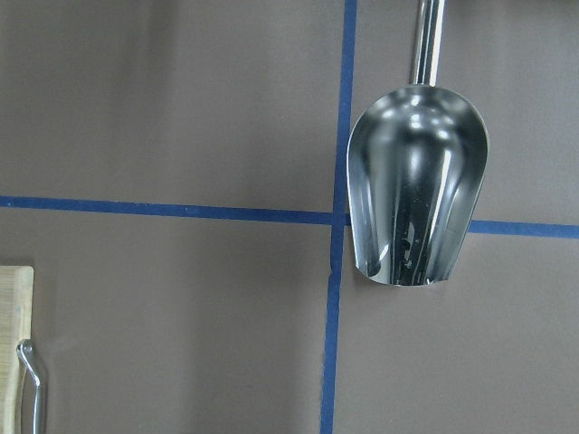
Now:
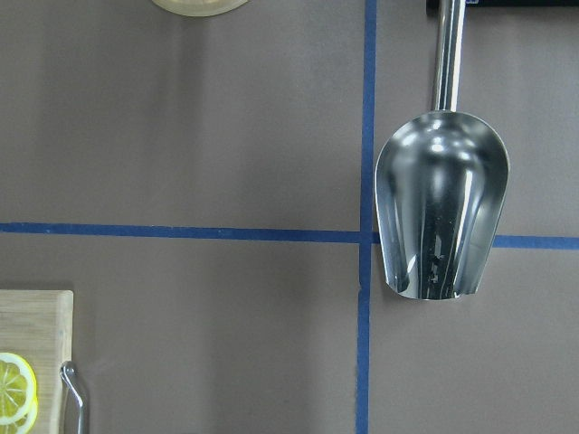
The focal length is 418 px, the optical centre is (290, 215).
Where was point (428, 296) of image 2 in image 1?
[399, 281]
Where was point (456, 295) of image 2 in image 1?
[429, 281]
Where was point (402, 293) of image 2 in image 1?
[373, 278]
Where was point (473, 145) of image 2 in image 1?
[452, 123]
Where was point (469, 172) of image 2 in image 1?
[447, 152]
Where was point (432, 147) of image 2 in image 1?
[410, 125]
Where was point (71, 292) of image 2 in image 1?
[30, 268]
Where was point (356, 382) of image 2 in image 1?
[324, 368]
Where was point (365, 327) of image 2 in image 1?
[334, 313]
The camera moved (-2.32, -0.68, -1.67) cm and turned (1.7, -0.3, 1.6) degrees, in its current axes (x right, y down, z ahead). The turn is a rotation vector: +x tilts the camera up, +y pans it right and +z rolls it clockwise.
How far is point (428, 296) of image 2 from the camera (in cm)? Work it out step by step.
Match in image 1: (399, 281)
Lens distortion: small
With the camera's turn undone = (399, 281) rotated by (-1.7, 0.3, -1.6) degrees = (404, 291)
Disparity in x = 404 - 428 = -24 px
Pixels from centre = 404 - 290 = 114 px
Depth = (focal length * move right - pixels from centre * move ahead) / disparity = (418 * (-2.32) - 114 * (-1.67)) / (-24) = (-969.76 - (-190.38)) / (-24) = -779.38 / (-24) = 32.5 cm
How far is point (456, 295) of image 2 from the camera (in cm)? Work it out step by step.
Match in image 1: (429, 281)
Lens distortion: small
With the camera's turn undone = (429, 281) rotated by (-1.7, 0.3, -1.6) degrees = (434, 290)
Disparity in x = 434 - 456 = -22 px
Pixels from centre = 434 - 290 = 144 px
Depth = (focal length * move right - pixels from centre * move ahead) / disparity = (418 * (-2.32) - 144 * (-1.67)) / (-22) = (-969.76 - (-240.48)) / (-22) = -729.28 / (-22) = 33.1 cm
